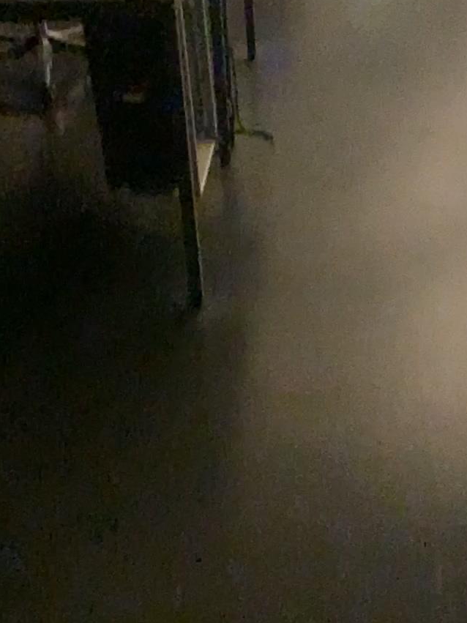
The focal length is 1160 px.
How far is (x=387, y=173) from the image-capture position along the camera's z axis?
3.14m

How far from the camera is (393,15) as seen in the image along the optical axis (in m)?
4.34

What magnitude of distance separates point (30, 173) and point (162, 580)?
66.3 inches

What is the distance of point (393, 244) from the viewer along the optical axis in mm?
2790

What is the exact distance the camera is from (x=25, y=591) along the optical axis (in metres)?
1.89

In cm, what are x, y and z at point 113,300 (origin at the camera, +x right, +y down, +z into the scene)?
(-28, -3, 266)

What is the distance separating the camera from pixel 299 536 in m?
1.96

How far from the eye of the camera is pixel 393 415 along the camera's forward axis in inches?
87.6

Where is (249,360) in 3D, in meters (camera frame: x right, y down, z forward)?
(0.04, 0.10, 2.42)

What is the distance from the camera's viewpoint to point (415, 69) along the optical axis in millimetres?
3829

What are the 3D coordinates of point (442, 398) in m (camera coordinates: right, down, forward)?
(0.41, 0.17, 2.26)

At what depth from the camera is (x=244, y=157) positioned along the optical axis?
3.29 meters

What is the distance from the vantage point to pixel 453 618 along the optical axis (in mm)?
1784
